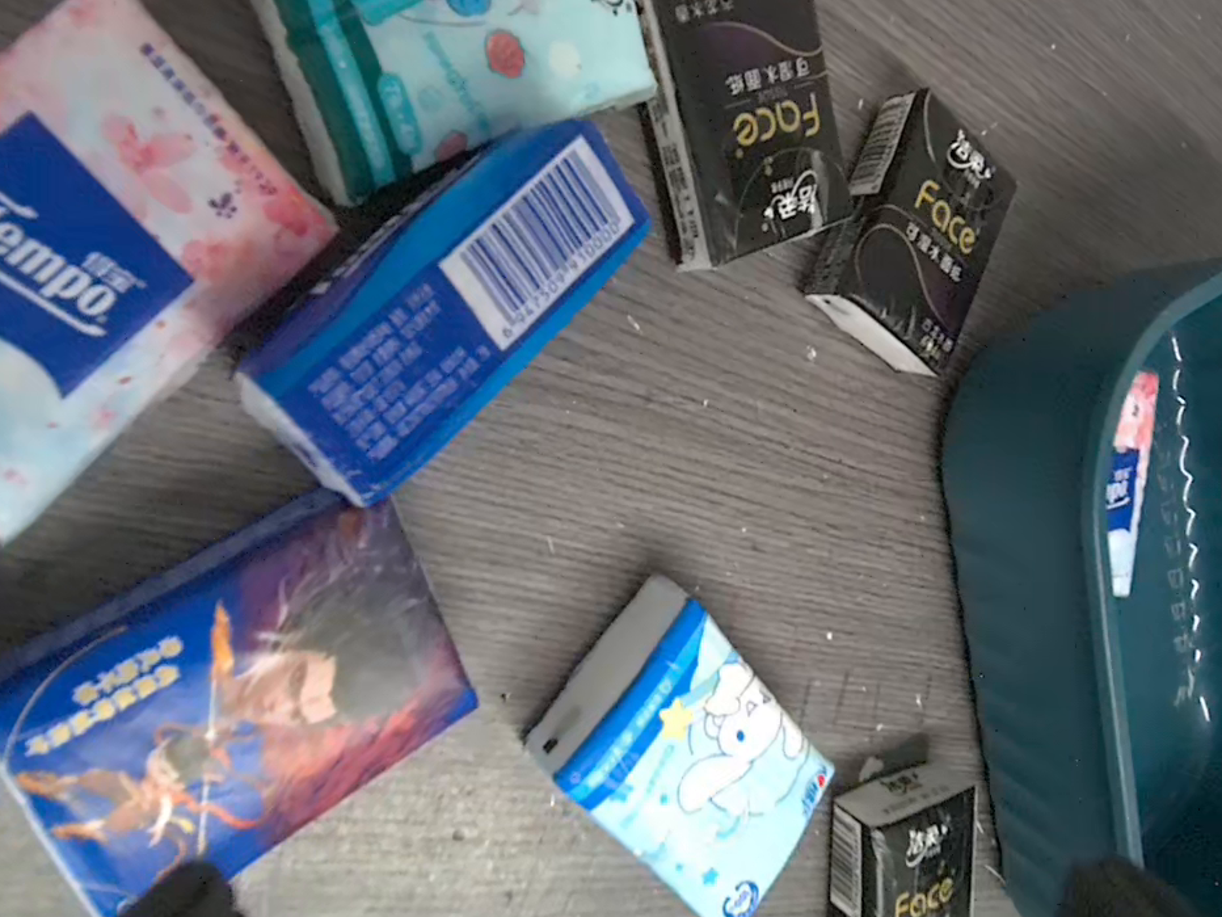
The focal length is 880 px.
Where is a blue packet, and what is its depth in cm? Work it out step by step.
Location: (416, 333)
Endpoints: (294, 450), (607, 143)
Apparent size = √((607 - 294)² + (450 - 143)²) = 438 px
Physical size ≈ 7.4 cm
Depth = focal length × physical size / apparent size = 880 × 7.4 / 438 = 14.9 cm
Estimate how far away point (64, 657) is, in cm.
14.8
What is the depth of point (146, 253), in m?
0.14
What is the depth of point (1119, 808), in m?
0.26
